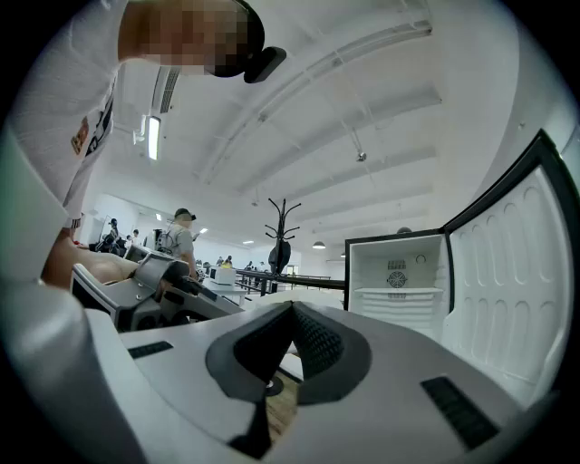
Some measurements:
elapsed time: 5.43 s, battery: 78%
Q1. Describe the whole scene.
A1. A wide-angle view from a grey gripper shows a large, bright room with white walls and a white ceiling. A person in a white top leans in close at the left, while other people stand further back. On the right is a small white-lined fridge, and a dark coat rack stands near the middle.

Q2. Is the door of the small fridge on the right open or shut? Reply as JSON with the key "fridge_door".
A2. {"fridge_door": "open"}

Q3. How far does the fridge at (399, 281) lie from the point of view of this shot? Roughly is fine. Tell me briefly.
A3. Estimated at 2 feet.

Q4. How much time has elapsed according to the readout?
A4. 5.43 seconds

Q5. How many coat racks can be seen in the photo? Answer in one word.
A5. One

